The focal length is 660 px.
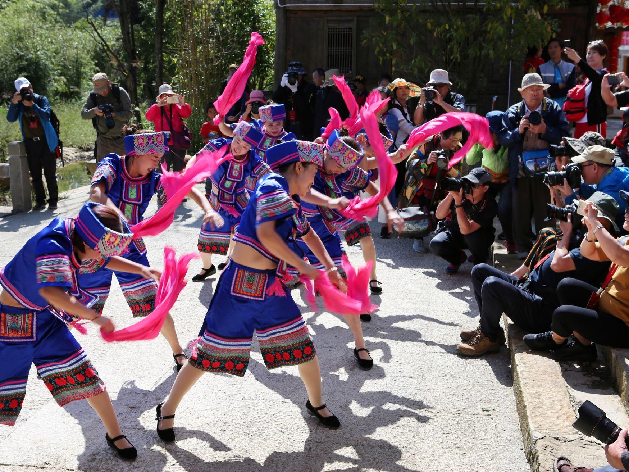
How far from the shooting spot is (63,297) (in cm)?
295

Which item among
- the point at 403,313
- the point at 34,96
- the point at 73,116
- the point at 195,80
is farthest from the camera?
the point at 73,116

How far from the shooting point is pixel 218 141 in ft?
18.5

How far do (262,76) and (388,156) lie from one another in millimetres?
13341

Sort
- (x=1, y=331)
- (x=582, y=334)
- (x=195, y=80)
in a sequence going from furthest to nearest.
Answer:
(x=195, y=80) > (x=582, y=334) > (x=1, y=331)

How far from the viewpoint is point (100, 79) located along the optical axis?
9.04m

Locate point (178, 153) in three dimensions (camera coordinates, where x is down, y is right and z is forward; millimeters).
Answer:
(-1242, -2052, 9859)

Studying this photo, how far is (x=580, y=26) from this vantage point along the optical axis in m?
11.0

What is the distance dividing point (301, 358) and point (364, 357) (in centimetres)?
114

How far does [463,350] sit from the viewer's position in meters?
4.76

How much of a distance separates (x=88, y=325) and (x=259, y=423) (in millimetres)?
2127

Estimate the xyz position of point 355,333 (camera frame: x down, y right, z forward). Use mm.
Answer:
(679, 283, 4594)

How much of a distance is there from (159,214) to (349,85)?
865cm

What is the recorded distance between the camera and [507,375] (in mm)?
4487

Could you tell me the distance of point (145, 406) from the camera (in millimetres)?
4026

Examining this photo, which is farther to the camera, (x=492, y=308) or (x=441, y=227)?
(x=441, y=227)

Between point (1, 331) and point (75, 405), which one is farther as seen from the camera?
point (75, 405)

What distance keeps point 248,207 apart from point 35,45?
2314 cm

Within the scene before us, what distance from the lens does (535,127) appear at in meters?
6.23

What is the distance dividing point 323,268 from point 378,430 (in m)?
1.20

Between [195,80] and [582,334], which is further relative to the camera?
[195,80]

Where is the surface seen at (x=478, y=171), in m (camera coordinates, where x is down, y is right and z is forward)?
(-0.57, 1.45, 5.84)

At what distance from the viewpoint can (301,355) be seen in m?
3.56
